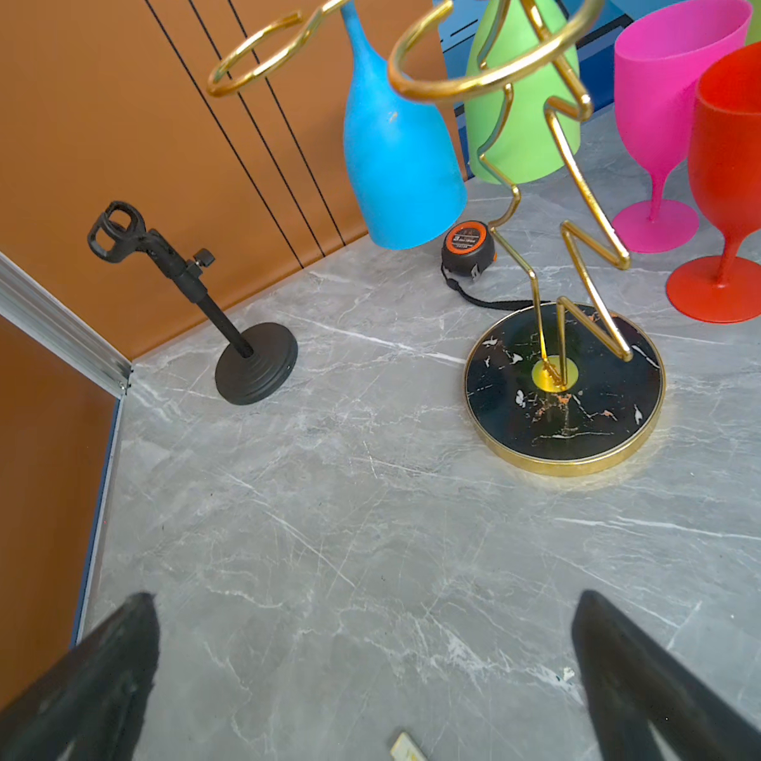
1. Looking at this wrist camera image, in which direction, left or right, would the black stand @ (257, 360) have to be shifted to sit in line with the gripper?
right
2. Horizontally, is the tape measure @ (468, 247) on the left of the gripper?
No
